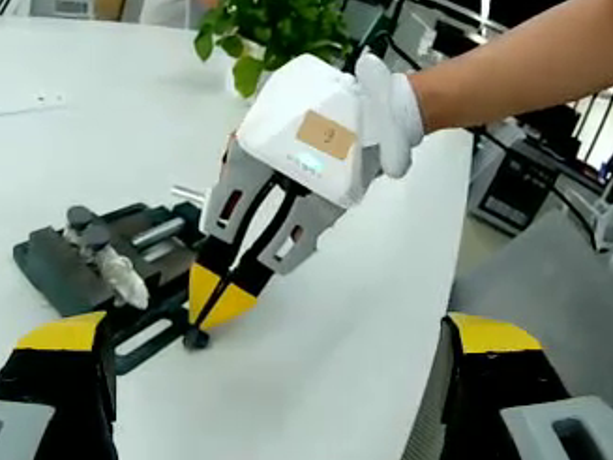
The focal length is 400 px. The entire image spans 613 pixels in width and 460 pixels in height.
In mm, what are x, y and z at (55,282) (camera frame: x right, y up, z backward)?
(-162, -42, -223)

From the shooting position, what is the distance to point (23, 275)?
0.244 m

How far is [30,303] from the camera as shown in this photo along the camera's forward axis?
0.231 meters

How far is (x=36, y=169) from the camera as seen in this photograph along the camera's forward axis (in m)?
0.344

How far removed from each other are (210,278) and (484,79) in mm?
238

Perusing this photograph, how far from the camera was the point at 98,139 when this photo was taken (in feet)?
1.470

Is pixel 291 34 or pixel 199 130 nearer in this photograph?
pixel 199 130

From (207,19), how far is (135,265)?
657 millimetres

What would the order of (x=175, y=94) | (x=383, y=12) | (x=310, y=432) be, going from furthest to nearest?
(x=383, y=12), (x=175, y=94), (x=310, y=432)

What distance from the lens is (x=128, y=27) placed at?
1081 millimetres

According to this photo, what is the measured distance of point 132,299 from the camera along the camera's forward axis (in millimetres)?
243

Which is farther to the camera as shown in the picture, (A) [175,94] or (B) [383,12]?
(B) [383,12]

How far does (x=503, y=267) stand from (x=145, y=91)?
0.651 metres

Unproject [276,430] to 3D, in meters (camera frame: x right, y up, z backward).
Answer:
(-0.017, -0.137, -0.244)

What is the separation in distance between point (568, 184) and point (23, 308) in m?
2.917

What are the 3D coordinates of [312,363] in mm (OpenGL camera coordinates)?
(6, -108, -308)

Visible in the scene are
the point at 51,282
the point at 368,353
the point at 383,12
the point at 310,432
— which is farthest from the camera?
the point at 383,12

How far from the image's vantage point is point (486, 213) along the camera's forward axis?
108.97 inches

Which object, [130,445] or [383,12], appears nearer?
[130,445]

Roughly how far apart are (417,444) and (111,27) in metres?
1.294

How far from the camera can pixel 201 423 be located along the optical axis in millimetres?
226

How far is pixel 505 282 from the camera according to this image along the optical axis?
403 mm

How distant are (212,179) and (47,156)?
0.679ft
